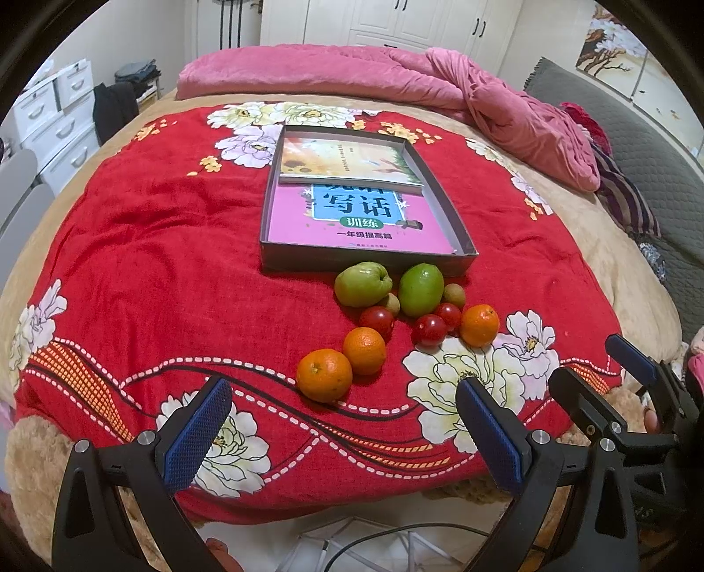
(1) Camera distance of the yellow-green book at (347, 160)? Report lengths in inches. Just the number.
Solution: 14.7
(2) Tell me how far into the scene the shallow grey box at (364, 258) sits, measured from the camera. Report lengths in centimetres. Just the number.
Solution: 24.8
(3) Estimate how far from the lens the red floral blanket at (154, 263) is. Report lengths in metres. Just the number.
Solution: 0.226
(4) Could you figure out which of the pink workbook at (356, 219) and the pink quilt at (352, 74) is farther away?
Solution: pink quilt
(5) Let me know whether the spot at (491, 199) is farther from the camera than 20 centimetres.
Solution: Yes.
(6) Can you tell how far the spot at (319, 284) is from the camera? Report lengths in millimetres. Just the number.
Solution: 252
